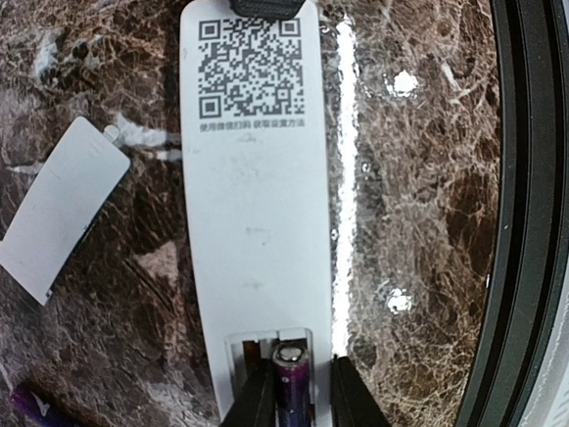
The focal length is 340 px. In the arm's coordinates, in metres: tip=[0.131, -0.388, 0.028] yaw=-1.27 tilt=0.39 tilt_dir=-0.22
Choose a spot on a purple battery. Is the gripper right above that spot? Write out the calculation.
Purple battery: at (290, 357)
Going straight down, the gripper lands at: (294, 346)
Gap right in the picture ≈ -0.005 m
Gap up in the picture ≈ 0.009 m, ignoring height (the point only appears below the landing spot because of the viewpoint)
Picture right, in the arm's axes = (cos(yaw), sin(yaw)) = (cos(-1.27), sin(-1.27)) = (0.296, -0.955)
Picture up, in the arm's axes = (-sin(yaw), cos(yaw)) = (0.955, 0.296)
Move = gap right × picture right + gap up × picture up = -0.005 × (0.296, -0.955) + 0.009 × (0.955, 0.296) = (0.007, 0.007) m
Goal = tip + move = (0.131, -0.388) + (0.007, 0.007) = (0.138, -0.381) m
Distance to move = √(0.007² + 0.007²) = 0.010 m
Lined up (within 0.02 m)? 0.010 < 0.02, so yes
